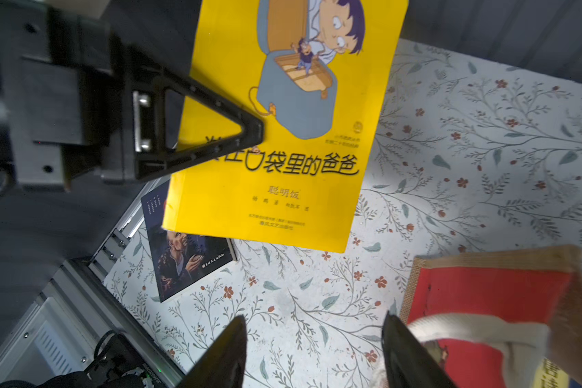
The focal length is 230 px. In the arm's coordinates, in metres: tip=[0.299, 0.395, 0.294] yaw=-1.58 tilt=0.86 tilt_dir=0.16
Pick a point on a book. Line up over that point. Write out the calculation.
Book: pixel (295, 56)
Where the gripper would land: (355, 306)
Error right in the image ≈ -0.019 m
Error up in the image ≈ 0.155 m
Image right, in the arm's axes = (cos(yaw), sin(yaw)) = (cos(-1.58), sin(-1.58)) = (-0.009, -1.000)
Image up, in the arm's axes = (-sin(yaw), cos(yaw)) = (1.000, -0.009)
Move = error right · image right + error up · image up = -0.019 · (-0.009, -1.000) + 0.155 · (1.000, -0.009) = (0.155, 0.018) m
Goal = tip + move = (0.299, 0.395) + (0.155, 0.018) = (0.454, 0.413) m
Distance to move = √(0.155² + 0.018²) = 0.156 m
Already lined up (within 0.02 m)? 0.156 ≥ 0.02, so no
